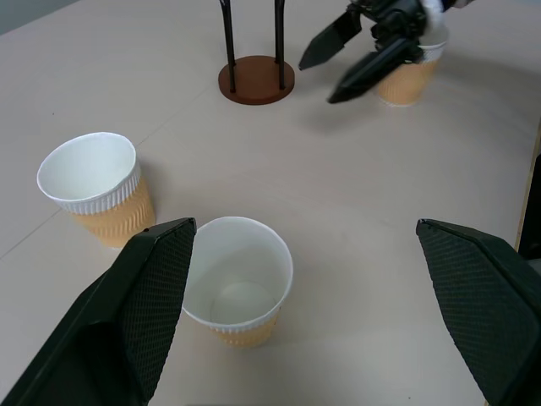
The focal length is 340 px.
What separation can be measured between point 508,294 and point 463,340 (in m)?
0.021

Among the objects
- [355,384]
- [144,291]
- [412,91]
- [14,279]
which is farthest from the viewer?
[412,91]

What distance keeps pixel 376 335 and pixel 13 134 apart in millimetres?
478

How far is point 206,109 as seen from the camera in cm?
42.8

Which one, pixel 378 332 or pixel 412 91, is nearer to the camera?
pixel 378 332

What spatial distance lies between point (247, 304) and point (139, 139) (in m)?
0.249

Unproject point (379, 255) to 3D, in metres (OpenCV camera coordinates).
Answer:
(0.097, 0.046, 0.298)

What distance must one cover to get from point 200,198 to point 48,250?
15.1 cm

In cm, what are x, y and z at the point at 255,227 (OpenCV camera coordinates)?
(-1.0, 1.5, 21.4)

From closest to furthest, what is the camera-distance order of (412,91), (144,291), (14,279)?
(144,291) → (14,279) → (412,91)

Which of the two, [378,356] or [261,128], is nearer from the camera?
[378,356]

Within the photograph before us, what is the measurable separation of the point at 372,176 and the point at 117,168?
9.72 inches

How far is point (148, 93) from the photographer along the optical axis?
45.5cm

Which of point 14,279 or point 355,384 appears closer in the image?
point 355,384

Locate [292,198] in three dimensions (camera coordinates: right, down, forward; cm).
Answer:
(2.2, -0.6, 34.0)

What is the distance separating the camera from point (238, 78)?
45.4cm

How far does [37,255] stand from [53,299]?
0.178 ft

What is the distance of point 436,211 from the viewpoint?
323 millimetres

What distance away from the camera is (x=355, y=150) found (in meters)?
0.374

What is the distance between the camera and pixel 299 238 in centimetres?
31.3

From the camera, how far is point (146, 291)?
0.068m

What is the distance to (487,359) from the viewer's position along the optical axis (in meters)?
0.070

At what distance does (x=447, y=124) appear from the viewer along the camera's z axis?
0.394 m
